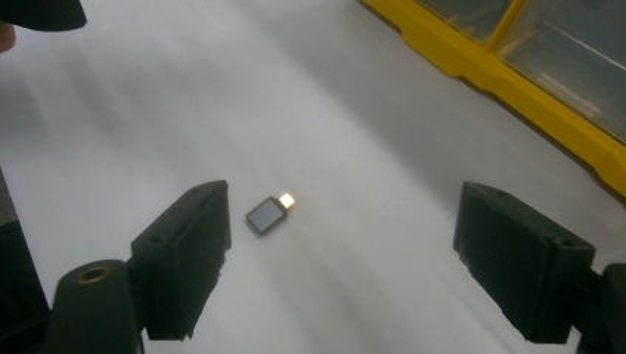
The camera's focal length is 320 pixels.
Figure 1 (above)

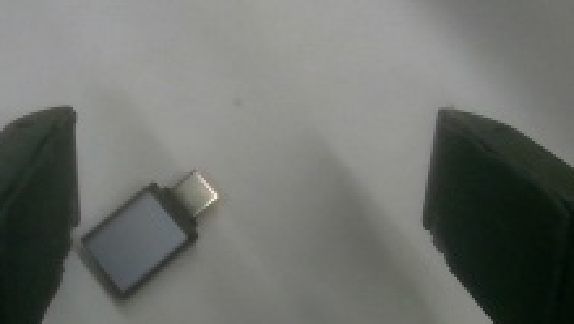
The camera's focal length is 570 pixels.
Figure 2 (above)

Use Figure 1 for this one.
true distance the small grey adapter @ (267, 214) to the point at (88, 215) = 0.099 metres.
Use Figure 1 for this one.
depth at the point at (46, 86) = 0.219 metres.
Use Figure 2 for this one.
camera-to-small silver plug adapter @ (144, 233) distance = 0.107 metres.
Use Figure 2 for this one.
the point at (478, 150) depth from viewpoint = 0.087 metres.
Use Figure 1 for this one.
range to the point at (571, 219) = 0.189 metres.
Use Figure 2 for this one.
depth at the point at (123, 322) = 0.109 metres.
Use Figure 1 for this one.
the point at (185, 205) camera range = 0.080 metres.
